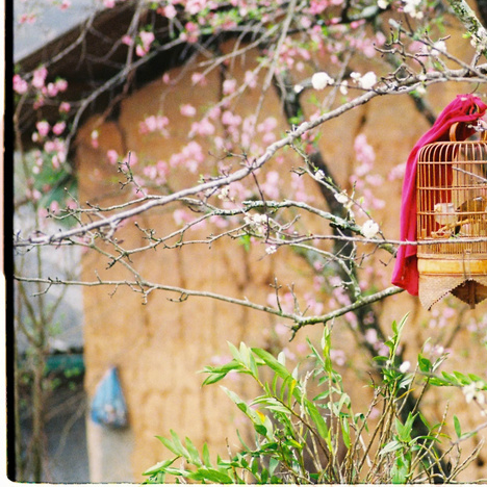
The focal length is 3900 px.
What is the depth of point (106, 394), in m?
13.47
